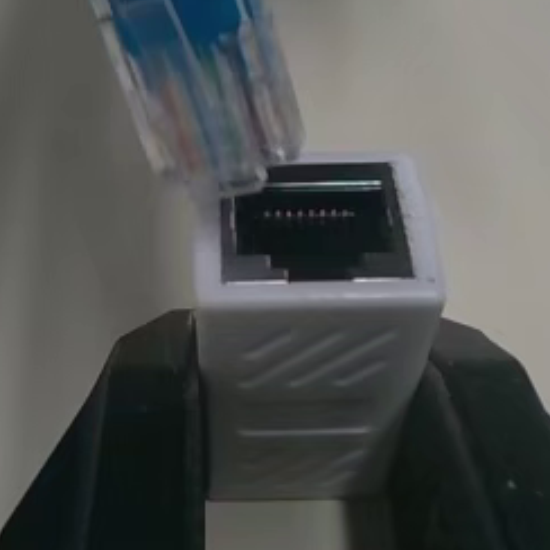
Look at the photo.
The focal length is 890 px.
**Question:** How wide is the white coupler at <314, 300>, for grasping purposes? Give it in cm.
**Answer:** Close to 2.0 cm.

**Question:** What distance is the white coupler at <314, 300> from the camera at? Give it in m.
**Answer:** Depth: 0.073 m.

